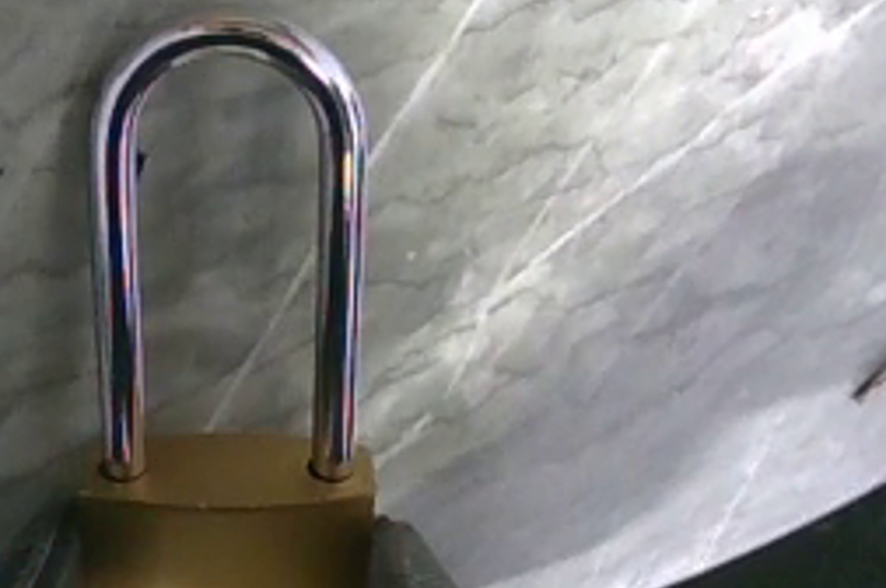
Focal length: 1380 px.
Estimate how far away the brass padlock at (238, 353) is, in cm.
13.5
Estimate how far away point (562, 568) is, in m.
0.244
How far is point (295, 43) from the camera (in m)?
0.117
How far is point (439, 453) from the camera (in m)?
0.192
